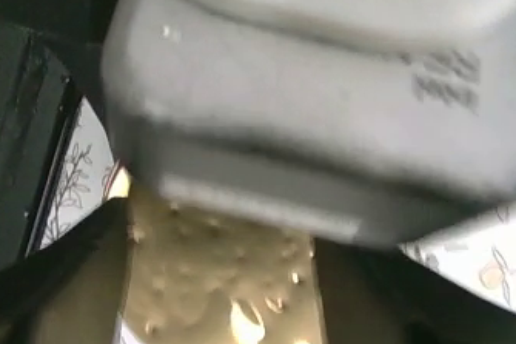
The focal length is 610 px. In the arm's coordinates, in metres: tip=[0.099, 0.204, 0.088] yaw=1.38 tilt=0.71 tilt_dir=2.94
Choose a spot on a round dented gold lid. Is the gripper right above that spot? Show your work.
Round dented gold lid: pixel (221, 303)
Where the gripper would land: (221, 152)
Gap right in the image ≈ 0.000 m
Gap up in the image ≈ -0.028 m
Image right, in the arm's axes = (cos(yaw), sin(yaw)) = (cos(1.38), sin(1.38)) = (0.190, 0.982)
Image up, in the arm's axes = (-sin(yaw), cos(yaw)) = (-0.982, 0.190)
Move = gap right × image right + gap up × image up = 0.000 × (0.190, 0.982) + (-0.028) × (-0.982, 0.190) = (0.027, -0.005) m
Goal = tip + move = (0.099, 0.204) + (0.027, -0.005) = (0.126, 0.199) m
Distance to move = √(0.027² + (-0.005)²) = 0.027 m
Lined up (within 0.02 m)? 0.027 ≥ 0.02, so no
